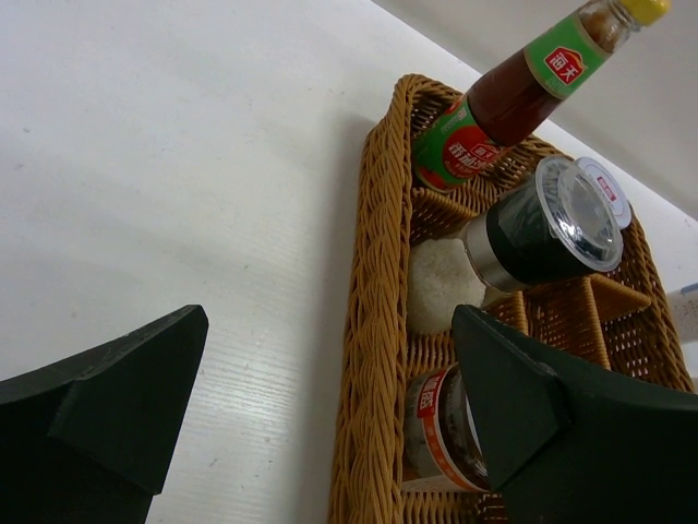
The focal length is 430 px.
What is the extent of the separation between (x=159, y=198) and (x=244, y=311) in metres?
0.085

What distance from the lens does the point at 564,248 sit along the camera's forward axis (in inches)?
7.50

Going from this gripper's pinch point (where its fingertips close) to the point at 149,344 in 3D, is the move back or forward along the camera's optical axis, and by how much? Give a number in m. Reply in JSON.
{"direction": "back", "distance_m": 0.041}

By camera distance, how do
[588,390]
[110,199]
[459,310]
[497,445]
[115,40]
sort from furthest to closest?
[115,40] > [110,199] > [459,310] > [497,445] > [588,390]

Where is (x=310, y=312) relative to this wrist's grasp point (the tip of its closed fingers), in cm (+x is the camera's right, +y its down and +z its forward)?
(-1.5, 1.2, 12.1)

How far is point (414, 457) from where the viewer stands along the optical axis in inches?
8.24

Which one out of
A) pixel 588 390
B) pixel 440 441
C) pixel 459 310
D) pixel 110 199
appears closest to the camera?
pixel 588 390

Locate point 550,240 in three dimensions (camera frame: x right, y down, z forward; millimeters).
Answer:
(96, -13, 193)

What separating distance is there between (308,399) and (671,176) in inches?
27.91

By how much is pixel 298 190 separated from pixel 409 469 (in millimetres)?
195

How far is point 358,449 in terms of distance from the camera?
22.4 cm

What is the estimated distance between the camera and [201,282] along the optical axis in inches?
9.62

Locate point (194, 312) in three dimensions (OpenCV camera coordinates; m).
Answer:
(-0.049, 0.015, 0.141)

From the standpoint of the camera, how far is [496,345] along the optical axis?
0.106m

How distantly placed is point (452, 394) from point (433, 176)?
0.188m

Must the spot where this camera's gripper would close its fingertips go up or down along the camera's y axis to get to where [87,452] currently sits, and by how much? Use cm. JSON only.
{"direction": "down", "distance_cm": 2.0}

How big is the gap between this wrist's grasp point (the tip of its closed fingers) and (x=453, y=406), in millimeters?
84

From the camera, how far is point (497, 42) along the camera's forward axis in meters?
0.524

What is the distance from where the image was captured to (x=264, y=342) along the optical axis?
0.813 feet

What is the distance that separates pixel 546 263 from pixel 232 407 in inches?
6.88

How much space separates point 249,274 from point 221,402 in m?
0.077

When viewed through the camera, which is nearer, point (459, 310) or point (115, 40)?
point (459, 310)

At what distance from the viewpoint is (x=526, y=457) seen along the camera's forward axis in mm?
90

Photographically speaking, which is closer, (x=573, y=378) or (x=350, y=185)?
(x=573, y=378)

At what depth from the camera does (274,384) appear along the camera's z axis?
241mm

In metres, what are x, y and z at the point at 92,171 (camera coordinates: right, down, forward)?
(-0.141, -0.055, 0.239)

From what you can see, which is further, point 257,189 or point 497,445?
point 257,189
